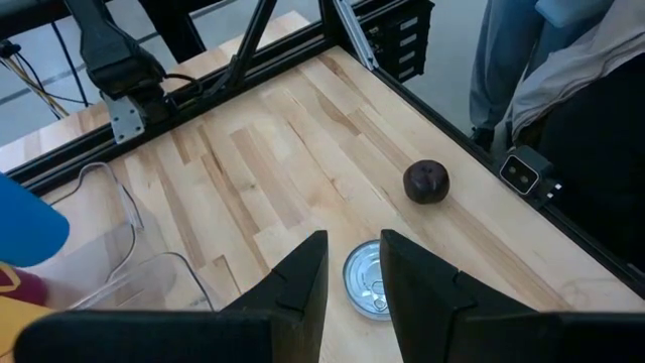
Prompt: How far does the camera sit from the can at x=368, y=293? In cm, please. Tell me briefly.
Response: From the lens, the can at x=368, y=293 is about 35.0 cm away.

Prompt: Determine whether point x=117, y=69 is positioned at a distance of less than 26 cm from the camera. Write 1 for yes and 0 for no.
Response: 0

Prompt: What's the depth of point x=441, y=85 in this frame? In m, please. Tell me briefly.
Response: In this image, the depth of point x=441, y=85 is roughly 1.615 m.

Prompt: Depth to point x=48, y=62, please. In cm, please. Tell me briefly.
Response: The estimated depth of point x=48, y=62 from the camera is 238.2 cm.

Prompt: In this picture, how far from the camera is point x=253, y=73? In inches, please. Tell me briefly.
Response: In this image, the depth of point x=253, y=73 is roughly 24.1 in.

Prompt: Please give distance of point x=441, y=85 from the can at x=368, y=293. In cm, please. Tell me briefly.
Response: A straight line from point x=441, y=85 to the can at x=368, y=293 would be 150.2 cm long.

